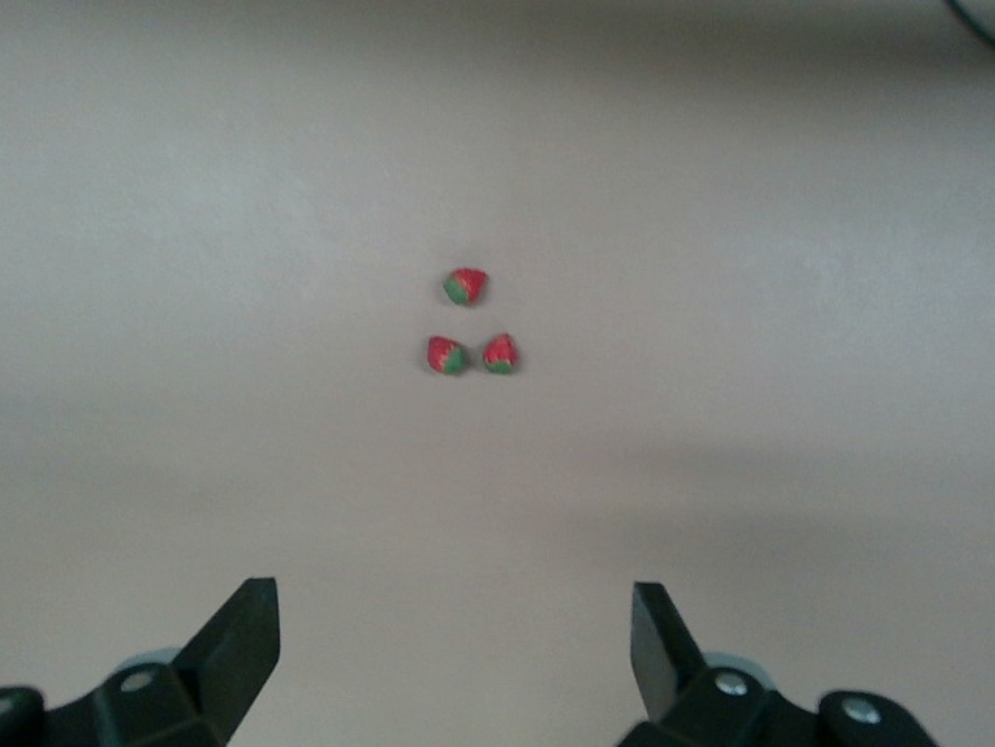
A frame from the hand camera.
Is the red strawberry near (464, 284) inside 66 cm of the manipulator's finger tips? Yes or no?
Yes
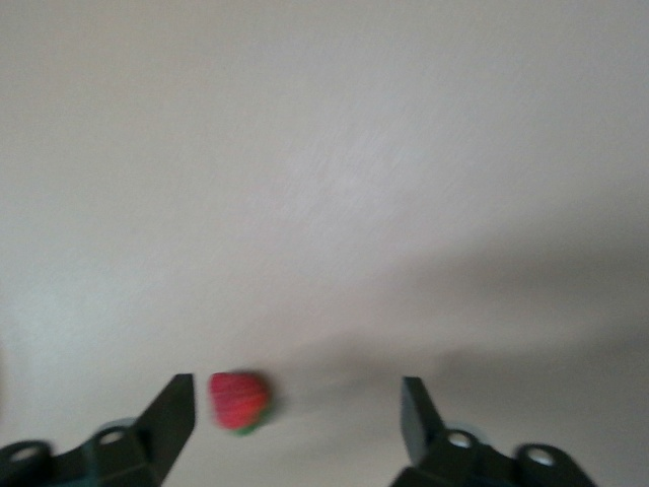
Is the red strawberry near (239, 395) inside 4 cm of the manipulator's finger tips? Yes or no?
No
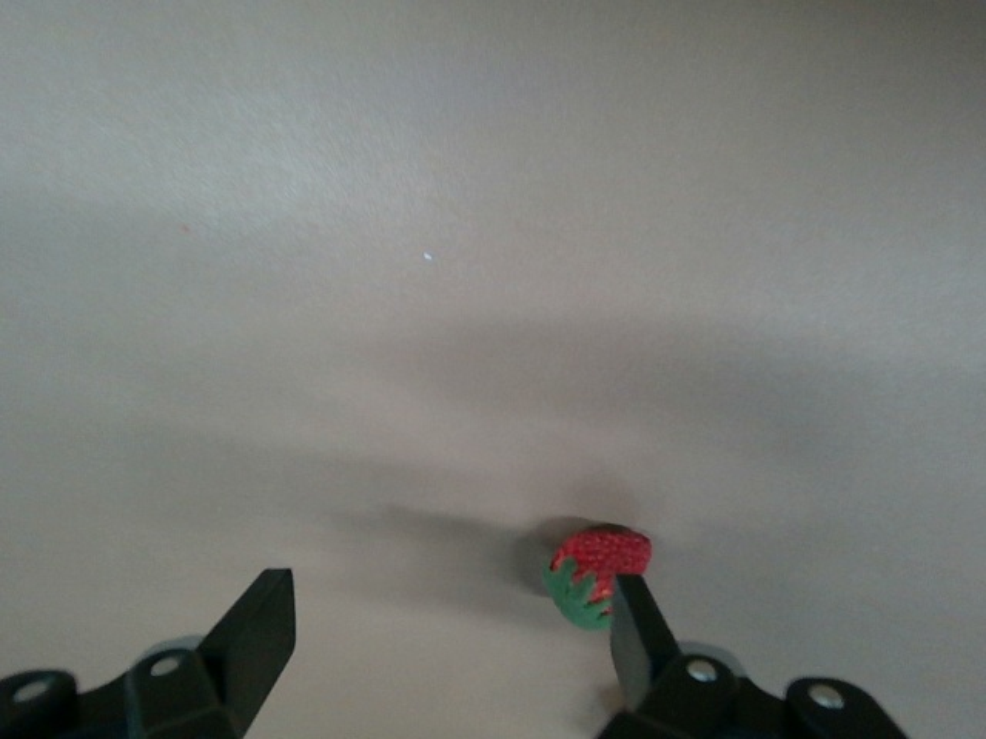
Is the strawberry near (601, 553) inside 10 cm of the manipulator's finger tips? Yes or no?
Yes
